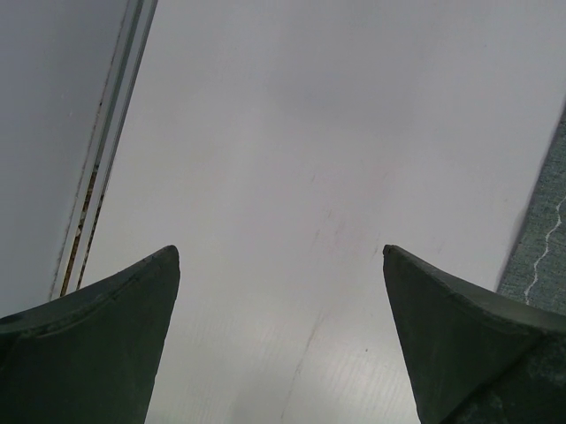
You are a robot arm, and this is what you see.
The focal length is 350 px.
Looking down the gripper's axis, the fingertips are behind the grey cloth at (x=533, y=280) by 0.044 m.
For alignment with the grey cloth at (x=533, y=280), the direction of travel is right.
